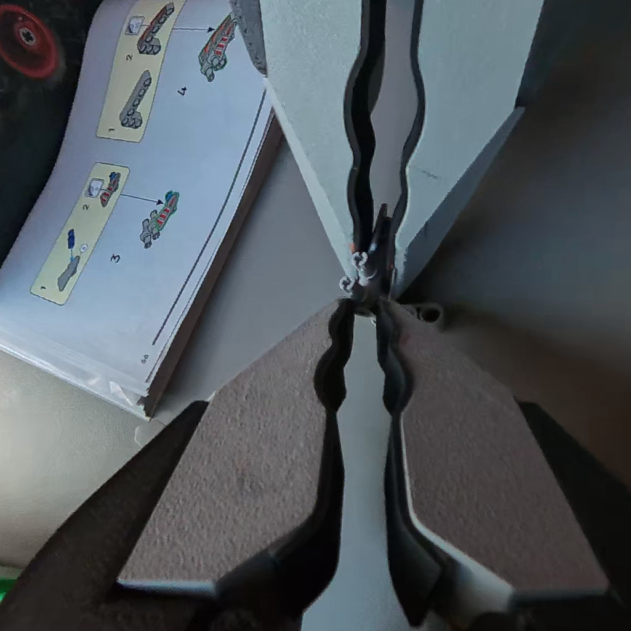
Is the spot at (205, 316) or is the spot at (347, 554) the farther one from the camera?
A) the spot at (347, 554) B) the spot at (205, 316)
B) the spot at (205, 316)
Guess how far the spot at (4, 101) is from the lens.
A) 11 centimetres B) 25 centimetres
B) 25 centimetres
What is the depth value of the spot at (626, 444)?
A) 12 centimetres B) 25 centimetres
A) 12 centimetres
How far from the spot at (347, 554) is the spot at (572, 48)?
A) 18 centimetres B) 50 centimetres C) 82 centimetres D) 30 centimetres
A) 18 centimetres
